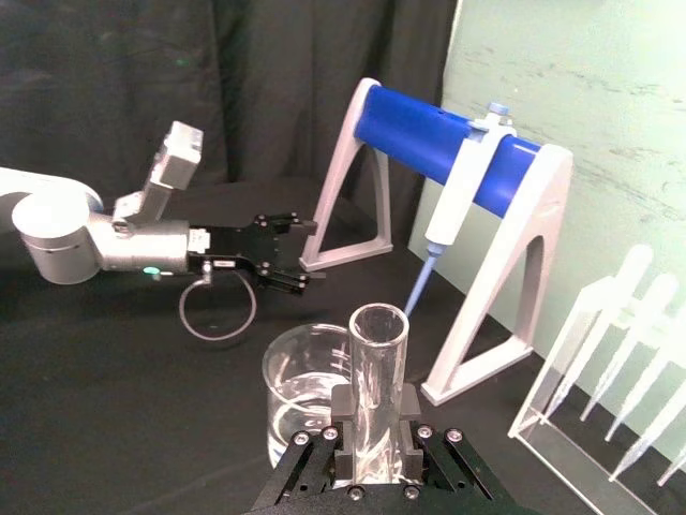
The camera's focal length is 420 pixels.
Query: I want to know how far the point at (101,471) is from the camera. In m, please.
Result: 0.361 metres
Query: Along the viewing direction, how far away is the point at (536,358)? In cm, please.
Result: 52.8 centimetres
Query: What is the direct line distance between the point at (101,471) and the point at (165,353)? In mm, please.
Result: 140 millimetres
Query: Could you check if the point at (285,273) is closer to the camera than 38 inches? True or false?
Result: true
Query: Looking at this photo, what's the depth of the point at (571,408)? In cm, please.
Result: 46.6 centimetres
